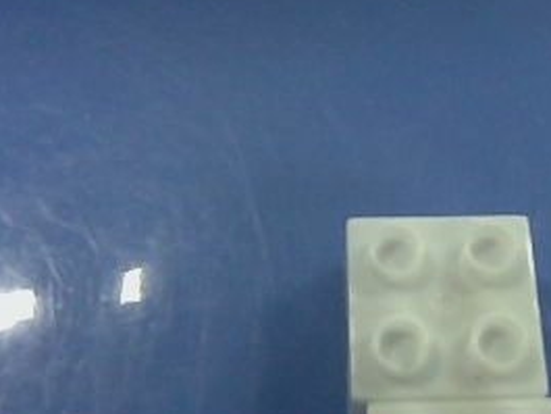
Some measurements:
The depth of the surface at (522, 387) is 0.15m.
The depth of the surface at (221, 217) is 0.19m.
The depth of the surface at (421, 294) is 0.16m.
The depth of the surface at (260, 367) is 0.18m.
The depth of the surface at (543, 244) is 0.18m.
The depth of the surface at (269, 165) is 0.19m.
